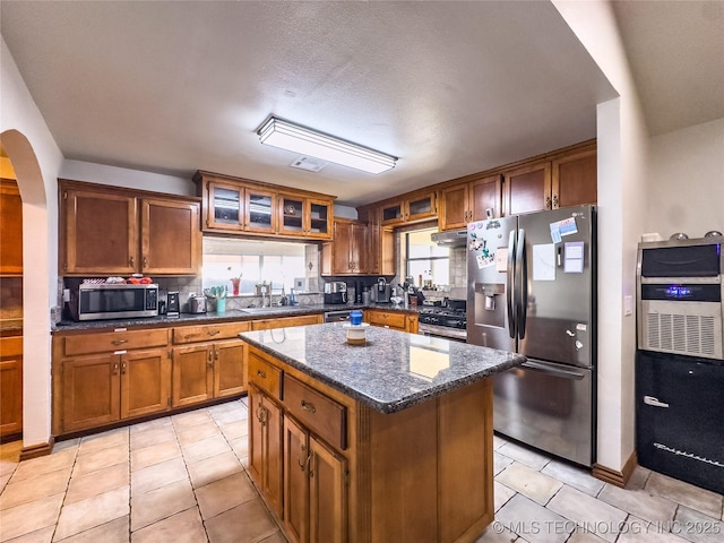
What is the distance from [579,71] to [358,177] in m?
2.21

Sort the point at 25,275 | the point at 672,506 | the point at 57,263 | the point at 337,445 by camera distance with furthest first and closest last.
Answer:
the point at 57,263
the point at 25,275
the point at 672,506
the point at 337,445

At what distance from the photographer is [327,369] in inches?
52.9

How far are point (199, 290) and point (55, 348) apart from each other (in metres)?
1.34

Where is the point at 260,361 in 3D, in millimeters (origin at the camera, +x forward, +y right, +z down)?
(1882, -582, 517)

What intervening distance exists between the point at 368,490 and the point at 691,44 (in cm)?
290

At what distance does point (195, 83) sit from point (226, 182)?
5.78ft

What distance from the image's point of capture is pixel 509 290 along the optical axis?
8.34 ft

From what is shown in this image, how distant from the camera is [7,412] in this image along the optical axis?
2.58m

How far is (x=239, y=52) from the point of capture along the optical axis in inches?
63.7

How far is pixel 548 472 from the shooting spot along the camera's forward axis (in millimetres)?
2199

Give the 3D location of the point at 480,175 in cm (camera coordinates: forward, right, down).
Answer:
(340, 123, -99)

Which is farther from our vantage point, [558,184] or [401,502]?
[558,184]

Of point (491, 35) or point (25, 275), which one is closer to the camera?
point (491, 35)

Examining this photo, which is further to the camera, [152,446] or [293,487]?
[152,446]

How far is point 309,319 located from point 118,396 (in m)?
1.90

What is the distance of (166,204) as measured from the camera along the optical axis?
3307mm

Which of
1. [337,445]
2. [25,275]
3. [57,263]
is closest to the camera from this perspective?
[337,445]

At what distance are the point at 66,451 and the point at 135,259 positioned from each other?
1628mm

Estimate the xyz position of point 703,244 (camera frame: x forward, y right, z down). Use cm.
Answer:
(204, 213, -17)

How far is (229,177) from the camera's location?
3551 millimetres

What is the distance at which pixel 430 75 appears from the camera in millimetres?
1798

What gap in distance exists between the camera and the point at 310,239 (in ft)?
14.1
